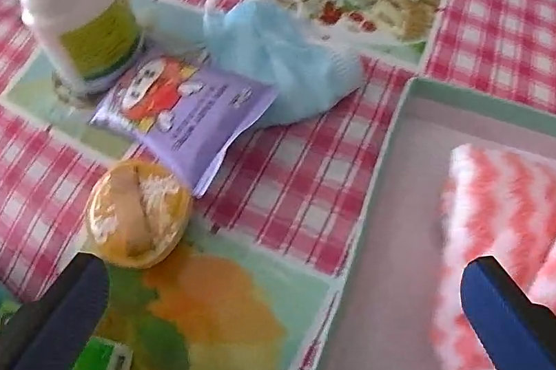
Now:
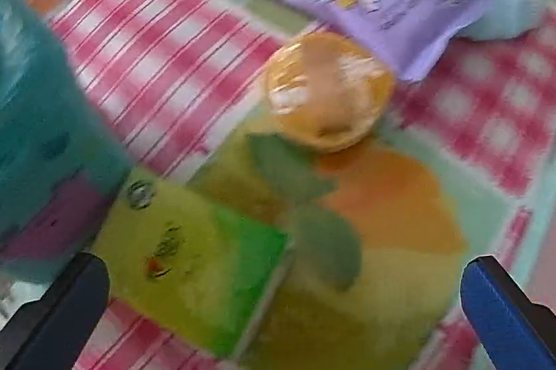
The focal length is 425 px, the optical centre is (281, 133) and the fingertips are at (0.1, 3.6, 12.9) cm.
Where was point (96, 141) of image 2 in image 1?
out of view
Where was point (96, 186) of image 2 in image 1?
out of view
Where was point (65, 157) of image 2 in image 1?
out of view
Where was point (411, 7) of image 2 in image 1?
[199, 119]
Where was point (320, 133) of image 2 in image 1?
[130, 256]
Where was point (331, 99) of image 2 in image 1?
[134, 224]
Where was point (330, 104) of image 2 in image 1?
[134, 229]
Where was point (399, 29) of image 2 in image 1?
[188, 145]
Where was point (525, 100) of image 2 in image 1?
[341, 173]
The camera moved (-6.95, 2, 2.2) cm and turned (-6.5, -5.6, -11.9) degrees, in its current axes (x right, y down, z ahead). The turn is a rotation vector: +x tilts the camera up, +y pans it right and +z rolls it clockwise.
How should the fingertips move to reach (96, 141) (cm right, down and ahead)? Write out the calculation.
In image 1: out of view, so can't triangulate
Depth ~ 12.4 cm
Right of the camera ~ -5.8 cm
Down from the camera ~ 0.3 cm
Offset = (right, down, depth) - fingertips = (-5.8, 0.3, 12.4) - (0.1, 3.6, 12.9) = (-5.9, -3.3, -0.5) cm
Between the fingers? no
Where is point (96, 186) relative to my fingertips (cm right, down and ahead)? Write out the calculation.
In image 1: out of view, so can't triangulate
Depth ~ 13.3 cm
Right of the camera ~ -6.3 cm
Down from the camera ~ 1.8 cm
Offset = (right, down, depth) - fingertips = (-6.3, 1.8, 13.3) - (0.1, 3.6, 12.9) = (-6.4, -1.8, 0.4) cm
Between the fingers? no
